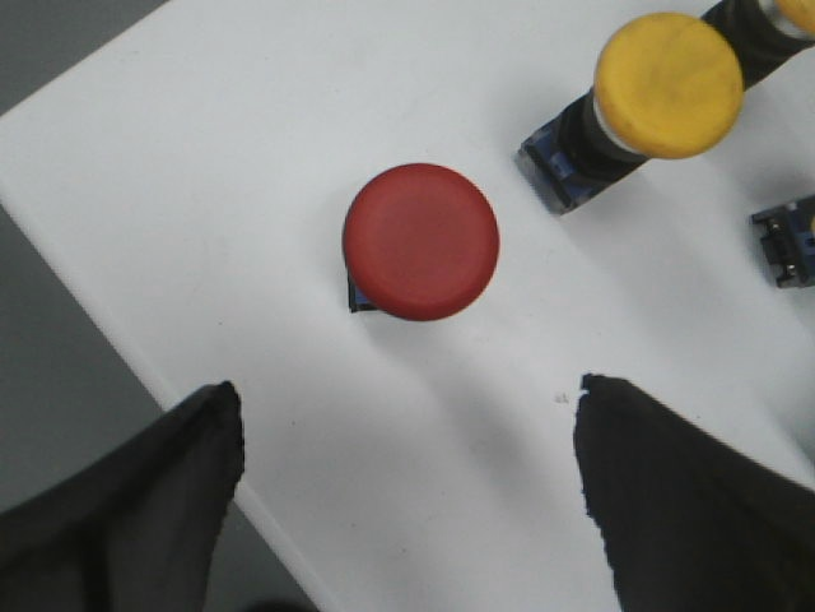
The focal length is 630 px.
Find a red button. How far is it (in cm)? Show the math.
Position in the image: (420, 236)
Endpoints: (420, 163), (420, 319)
Size in the image = 319 - 163 = 156 px
Real size ≈ 3.7 cm
Depth = focal length × real size / size in the image = 630 × 3.7 / 156 = 14.9 cm
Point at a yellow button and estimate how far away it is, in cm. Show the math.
Position in the image: (669, 86)
Endpoints: (595, 85), (743, 85)
Size in the image = 743 - 595 = 148 px
Real size ≈ 3.7 cm
Depth = focal length × real size / size in the image = 630 × 3.7 / 148 = 15.8 cm
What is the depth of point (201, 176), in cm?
21.8
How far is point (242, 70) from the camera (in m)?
0.223
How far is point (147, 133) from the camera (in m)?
0.217
